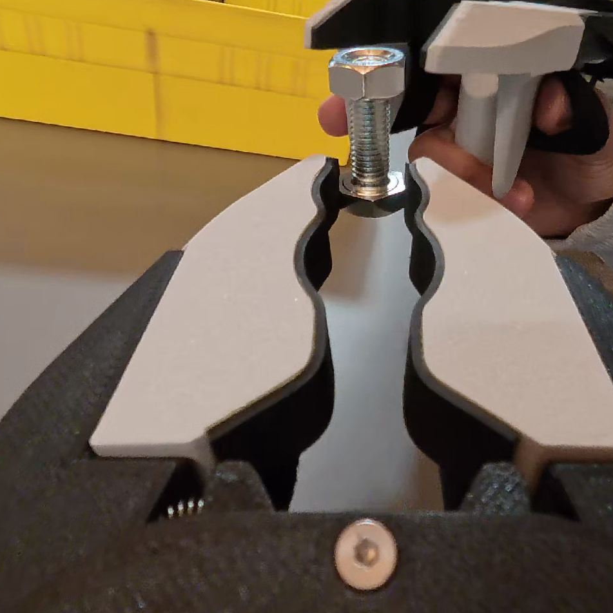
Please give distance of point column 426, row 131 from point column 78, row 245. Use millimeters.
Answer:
183 mm
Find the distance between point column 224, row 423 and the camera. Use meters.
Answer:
0.072 m
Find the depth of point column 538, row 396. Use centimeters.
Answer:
6.9 cm
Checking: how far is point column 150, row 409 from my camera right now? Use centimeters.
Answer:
7.5 cm
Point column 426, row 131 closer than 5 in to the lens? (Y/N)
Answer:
N
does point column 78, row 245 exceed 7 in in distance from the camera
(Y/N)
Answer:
Y
